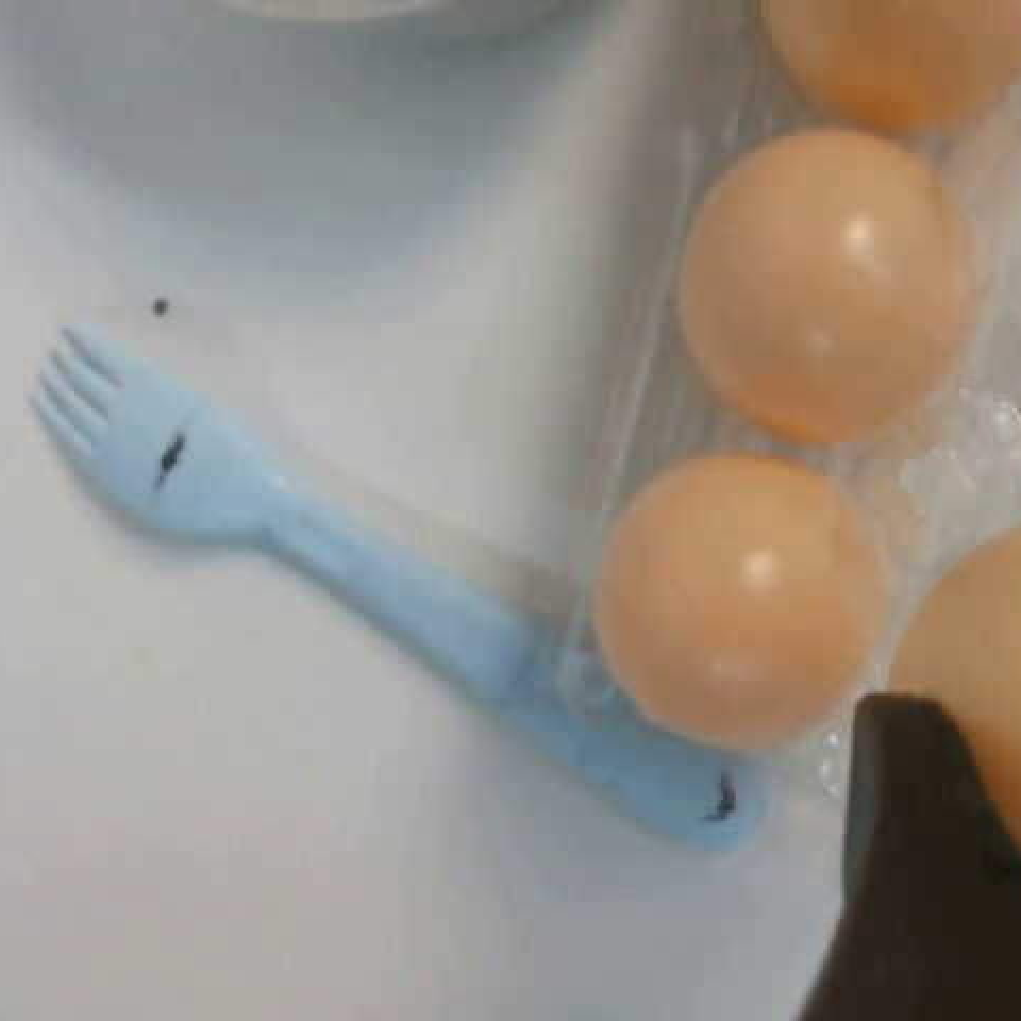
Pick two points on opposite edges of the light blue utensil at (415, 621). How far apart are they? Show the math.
Physical size ≈ 16.8 cm
Edge pixels: (43, 373), (740, 839)
Size in the image = sqrt((740 - 43)^2 + (839 - 373)^2) = 838 px
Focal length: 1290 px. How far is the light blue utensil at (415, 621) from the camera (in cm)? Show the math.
Depth = focal length * physical size / size in the image = 1290 * 16.8 / 838 = 25.9 cm
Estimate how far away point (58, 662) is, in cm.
27.2
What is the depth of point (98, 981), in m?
0.272
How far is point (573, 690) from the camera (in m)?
0.247
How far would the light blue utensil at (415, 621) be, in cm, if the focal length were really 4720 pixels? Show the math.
Depth = focal length * physical size / size in the image = 4720 * 16.8 / 838 = 94.6 cm
